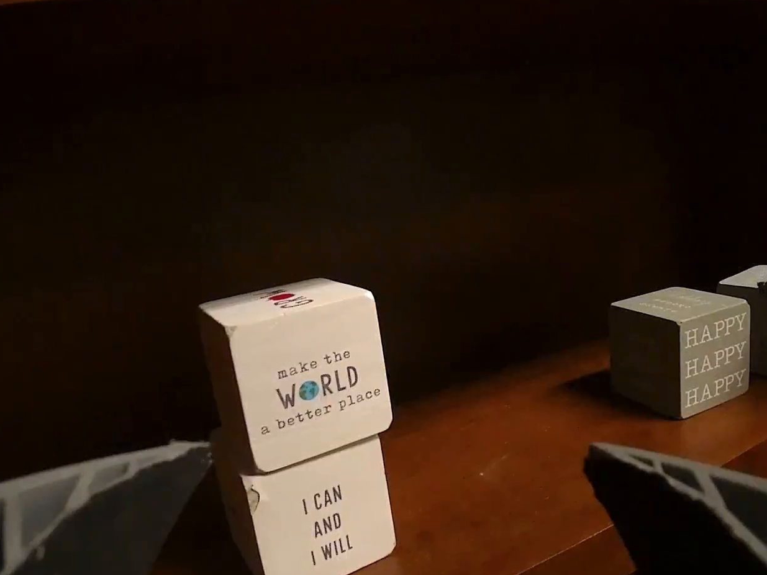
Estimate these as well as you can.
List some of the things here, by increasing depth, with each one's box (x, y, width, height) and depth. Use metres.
1. white cube block: [200, 279, 193, 194]; 0.290 m
2. gray cube block: [609, 287, 141, 132]; 0.420 m

